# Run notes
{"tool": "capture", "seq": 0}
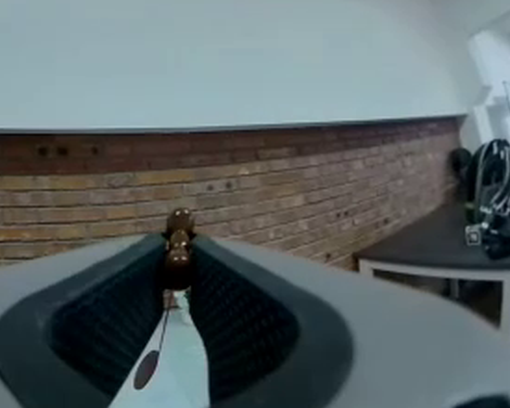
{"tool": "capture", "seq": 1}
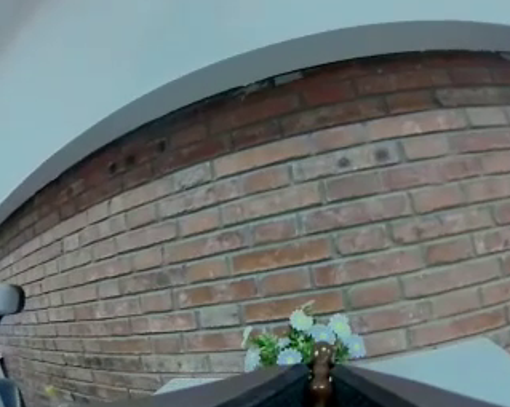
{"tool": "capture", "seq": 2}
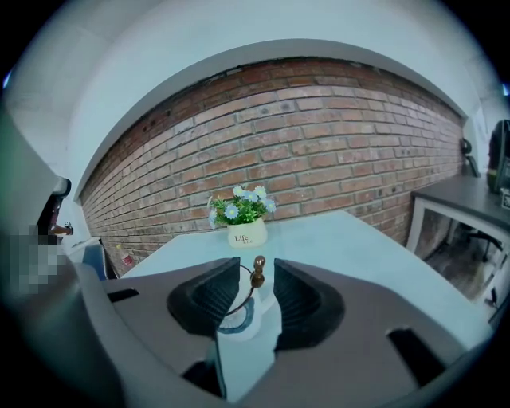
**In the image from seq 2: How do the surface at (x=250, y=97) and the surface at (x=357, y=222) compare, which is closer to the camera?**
The surface at (x=357, y=222)

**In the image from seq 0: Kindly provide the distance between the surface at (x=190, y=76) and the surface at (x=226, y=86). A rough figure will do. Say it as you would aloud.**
Sixteen centimetres

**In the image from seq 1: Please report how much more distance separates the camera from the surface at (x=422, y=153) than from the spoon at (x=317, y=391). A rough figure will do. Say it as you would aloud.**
Thirty-six centimetres

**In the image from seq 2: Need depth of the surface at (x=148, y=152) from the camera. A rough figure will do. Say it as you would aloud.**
Fifty centimetres

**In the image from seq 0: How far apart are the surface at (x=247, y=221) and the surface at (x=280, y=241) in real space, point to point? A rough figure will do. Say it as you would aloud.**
Nineteen centimetres

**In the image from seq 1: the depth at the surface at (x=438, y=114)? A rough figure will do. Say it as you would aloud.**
Forty-four centimetres

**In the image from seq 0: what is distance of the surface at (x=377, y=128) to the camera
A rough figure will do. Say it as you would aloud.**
One hundred seventy-three centimetres

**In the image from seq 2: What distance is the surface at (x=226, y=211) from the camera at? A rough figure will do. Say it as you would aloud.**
Thirty centimetres

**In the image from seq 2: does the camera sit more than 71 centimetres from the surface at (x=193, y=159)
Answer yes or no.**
No

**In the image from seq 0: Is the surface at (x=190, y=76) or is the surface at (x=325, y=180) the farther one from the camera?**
The surface at (x=325, y=180)

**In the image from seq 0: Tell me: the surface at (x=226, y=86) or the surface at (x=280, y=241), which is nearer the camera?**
The surface at (x=226, y=86)

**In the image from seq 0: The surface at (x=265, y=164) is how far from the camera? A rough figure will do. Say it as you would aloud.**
One hundred twenty-eight centimetres

